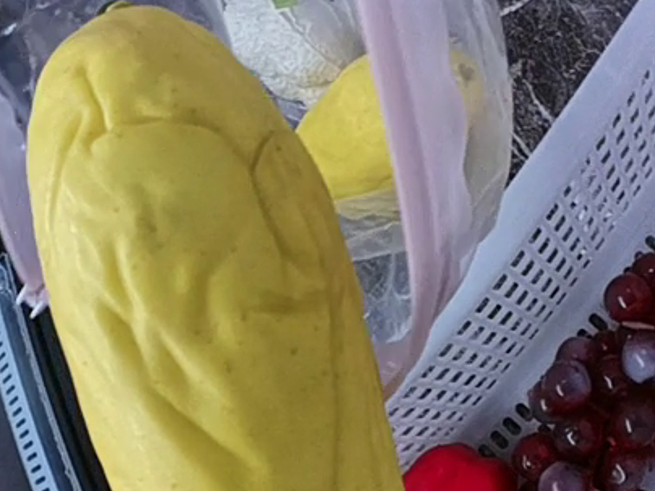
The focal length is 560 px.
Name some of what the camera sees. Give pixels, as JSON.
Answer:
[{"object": "pinkish zipper", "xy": [407, 114]}, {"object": "white cauliflower", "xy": [269, 7]}]

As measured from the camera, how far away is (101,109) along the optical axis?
6.8 cm

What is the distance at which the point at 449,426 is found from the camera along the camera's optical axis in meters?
0.247

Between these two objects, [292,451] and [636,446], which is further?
[636,446]

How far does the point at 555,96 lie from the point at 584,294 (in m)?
0.106

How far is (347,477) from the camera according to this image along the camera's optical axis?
0.219ft

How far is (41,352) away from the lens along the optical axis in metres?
0.417

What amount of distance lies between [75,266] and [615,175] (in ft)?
0.677

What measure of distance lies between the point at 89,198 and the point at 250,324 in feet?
0.084

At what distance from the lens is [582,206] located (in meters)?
0.198

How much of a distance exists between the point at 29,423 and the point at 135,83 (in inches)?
17.75

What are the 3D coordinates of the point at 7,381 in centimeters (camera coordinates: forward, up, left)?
(43.4, -12.3, 28.9)

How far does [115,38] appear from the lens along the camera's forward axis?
0.071 m

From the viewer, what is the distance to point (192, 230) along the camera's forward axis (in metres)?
0.065

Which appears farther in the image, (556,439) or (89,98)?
(556,439)

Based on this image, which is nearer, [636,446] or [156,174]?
[156,174]

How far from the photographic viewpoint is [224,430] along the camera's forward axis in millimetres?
61

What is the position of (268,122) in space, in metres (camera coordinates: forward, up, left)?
(0.076, 0.017, 0.008)
